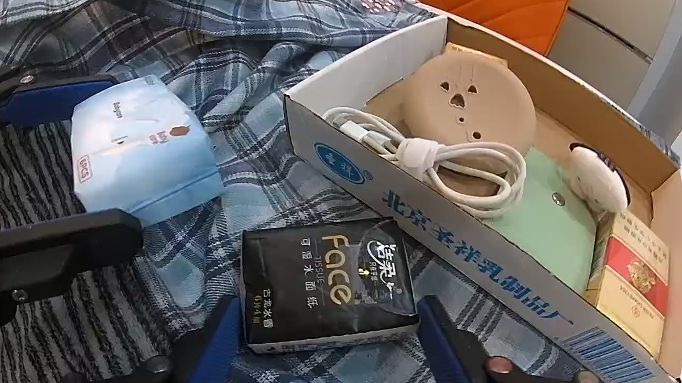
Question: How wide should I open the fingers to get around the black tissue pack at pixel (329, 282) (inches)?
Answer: It's about 2.5 in across.

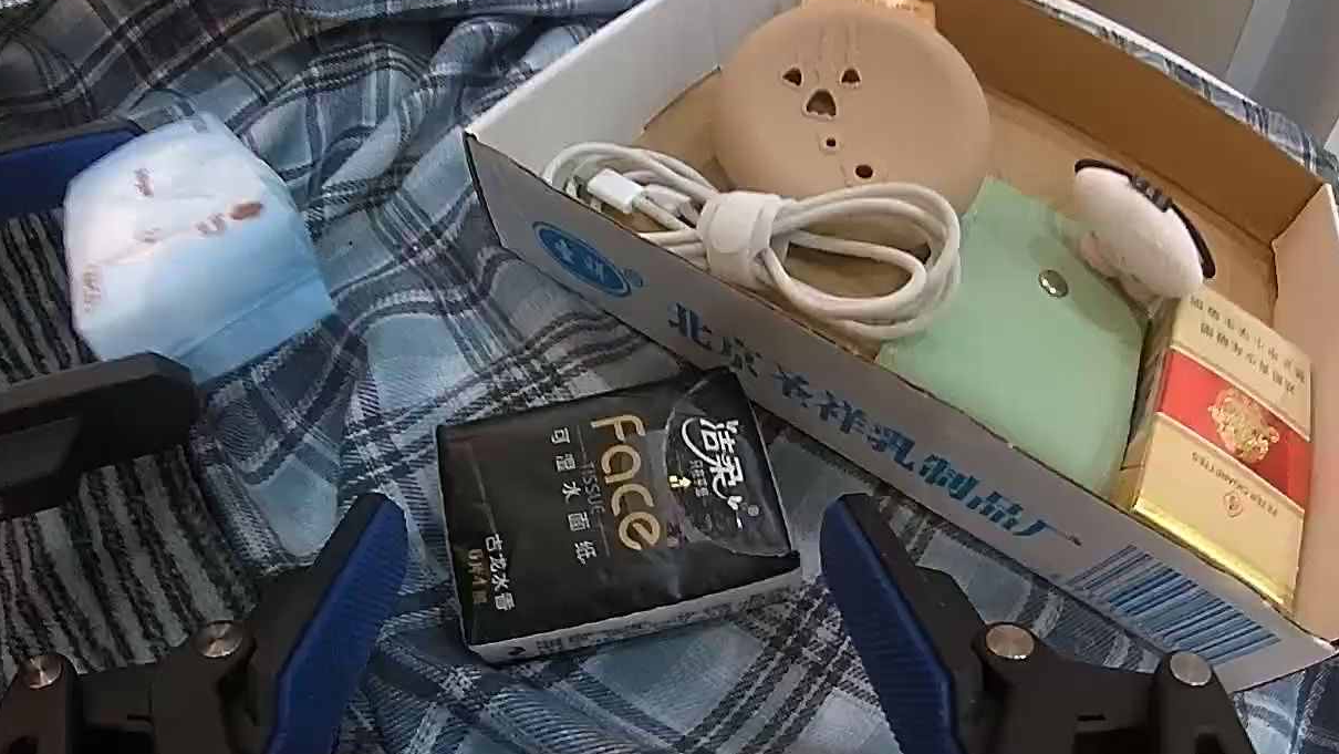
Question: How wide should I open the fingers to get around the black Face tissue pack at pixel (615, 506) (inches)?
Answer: It's about 2.5 in across.

